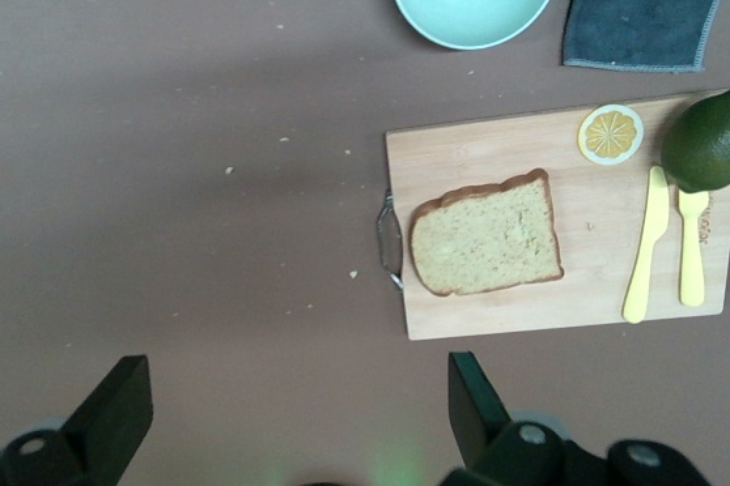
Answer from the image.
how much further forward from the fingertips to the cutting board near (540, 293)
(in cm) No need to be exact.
Still 35 cm.
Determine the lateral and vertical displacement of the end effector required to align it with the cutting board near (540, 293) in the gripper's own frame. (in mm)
Move the gripper 232 mm right and 104 mm down.
